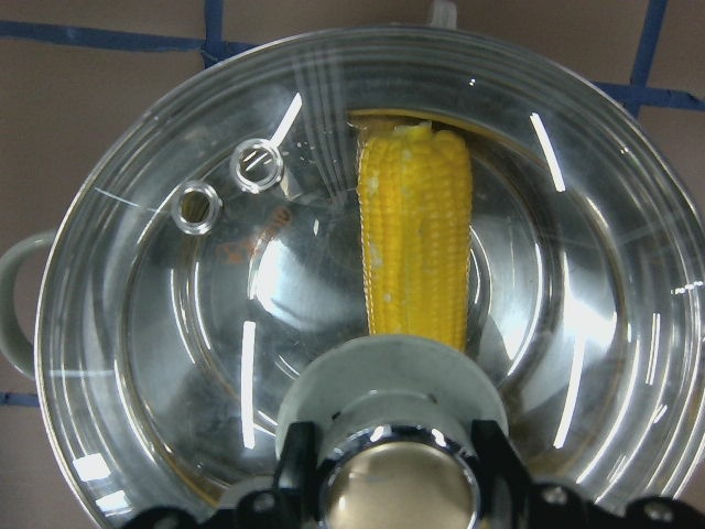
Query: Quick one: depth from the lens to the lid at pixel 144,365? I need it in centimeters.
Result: 21.3 cm
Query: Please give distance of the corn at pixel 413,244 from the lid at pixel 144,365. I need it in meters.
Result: 0.124 m
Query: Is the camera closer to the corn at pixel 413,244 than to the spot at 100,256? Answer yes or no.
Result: No
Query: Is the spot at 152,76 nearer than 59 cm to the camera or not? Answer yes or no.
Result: Yes
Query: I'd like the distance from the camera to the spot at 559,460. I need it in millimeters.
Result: 228 mm
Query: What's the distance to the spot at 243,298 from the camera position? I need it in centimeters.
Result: 26.9 cm
